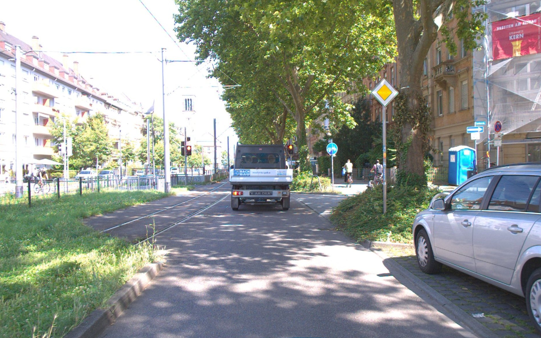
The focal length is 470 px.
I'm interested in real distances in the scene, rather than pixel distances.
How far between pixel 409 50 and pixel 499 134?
15315 millimetres

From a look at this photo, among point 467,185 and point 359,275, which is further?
point 359,275

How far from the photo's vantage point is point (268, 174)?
14995 mm

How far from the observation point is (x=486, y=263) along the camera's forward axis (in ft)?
16.5

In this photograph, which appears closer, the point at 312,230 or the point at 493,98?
the point at 312,230

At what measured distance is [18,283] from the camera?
5.79 metres

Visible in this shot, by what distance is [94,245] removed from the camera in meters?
8.47

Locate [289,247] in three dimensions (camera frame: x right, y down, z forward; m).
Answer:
(0.37, 1.42, 8.85)

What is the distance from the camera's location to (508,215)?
187 inches

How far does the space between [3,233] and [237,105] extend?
36.5 m

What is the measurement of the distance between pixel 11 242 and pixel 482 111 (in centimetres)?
2556

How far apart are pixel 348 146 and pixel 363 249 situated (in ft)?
126

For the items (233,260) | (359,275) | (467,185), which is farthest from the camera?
(233,260)

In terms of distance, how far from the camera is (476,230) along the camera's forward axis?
5.20m

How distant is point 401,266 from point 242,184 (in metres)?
8.62

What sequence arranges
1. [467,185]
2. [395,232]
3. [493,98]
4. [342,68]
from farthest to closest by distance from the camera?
[342,68], [493,98], [395,232], [467,185]

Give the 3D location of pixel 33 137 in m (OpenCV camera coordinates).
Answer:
(-33.77, -4.32, 66.56)

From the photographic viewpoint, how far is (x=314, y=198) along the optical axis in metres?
21.4

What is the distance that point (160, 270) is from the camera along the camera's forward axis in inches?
270

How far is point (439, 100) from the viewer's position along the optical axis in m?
39.0

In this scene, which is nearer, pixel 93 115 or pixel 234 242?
pixel 234 242

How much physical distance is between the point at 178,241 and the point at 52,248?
2.36 m

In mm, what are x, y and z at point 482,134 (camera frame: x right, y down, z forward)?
(12551, -1924, 27474)
